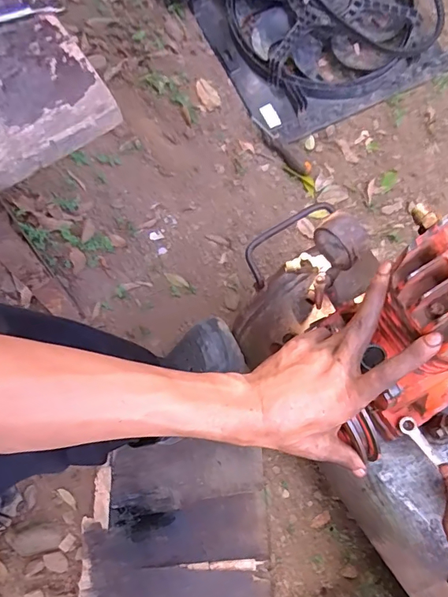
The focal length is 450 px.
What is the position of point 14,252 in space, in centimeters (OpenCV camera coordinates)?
(-27.1, -4.5, 65.1)

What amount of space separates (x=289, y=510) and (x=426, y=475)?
329 mm

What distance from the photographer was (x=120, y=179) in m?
0.997

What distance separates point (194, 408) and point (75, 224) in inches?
28.48

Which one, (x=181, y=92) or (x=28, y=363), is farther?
(x=181, y=92)

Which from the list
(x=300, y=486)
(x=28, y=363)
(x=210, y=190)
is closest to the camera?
(x=28, y=363)

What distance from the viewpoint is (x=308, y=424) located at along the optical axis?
13.27 inches

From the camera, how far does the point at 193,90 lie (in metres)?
1.083

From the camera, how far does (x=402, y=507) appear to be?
479mm

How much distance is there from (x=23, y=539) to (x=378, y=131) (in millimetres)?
1045

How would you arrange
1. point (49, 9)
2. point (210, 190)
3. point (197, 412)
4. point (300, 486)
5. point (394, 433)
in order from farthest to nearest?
point (210, 190) > point (300, 486) > point (49, 9) > point (394, 433) > point (197, 412)

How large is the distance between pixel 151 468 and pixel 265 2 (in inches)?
38.55

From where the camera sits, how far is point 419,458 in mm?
478

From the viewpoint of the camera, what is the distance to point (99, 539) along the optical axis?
0.709 meters

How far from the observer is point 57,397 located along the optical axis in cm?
27.8

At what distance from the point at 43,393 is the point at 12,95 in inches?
14.50

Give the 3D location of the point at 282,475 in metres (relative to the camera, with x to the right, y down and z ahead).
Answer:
(0.105, 0.319, 0.748)

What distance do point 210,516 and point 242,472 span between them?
0.092m

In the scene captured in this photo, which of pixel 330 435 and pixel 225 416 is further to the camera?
pixel 330 435

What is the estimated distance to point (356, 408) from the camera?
32.9 centimetres

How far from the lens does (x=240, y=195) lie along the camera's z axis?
0.985 meters

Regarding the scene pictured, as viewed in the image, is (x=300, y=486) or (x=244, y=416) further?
(x=300, y=486)

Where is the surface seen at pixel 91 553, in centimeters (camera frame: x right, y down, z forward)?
(-22.0, 42.8, 69.7)
